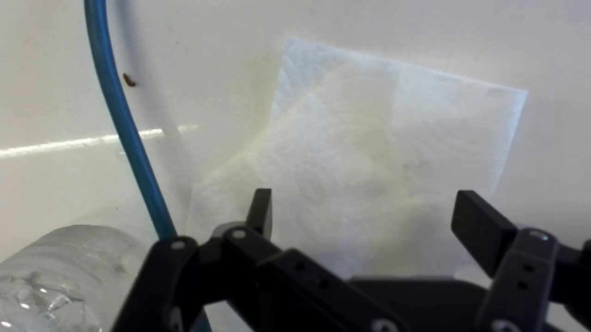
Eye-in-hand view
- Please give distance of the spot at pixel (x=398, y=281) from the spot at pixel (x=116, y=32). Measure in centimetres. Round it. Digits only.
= 17
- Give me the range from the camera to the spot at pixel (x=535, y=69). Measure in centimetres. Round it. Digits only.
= 17
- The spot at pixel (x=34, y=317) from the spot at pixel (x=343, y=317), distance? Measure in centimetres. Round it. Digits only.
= 14
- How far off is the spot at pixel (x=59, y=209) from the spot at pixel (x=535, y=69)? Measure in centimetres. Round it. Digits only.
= 27
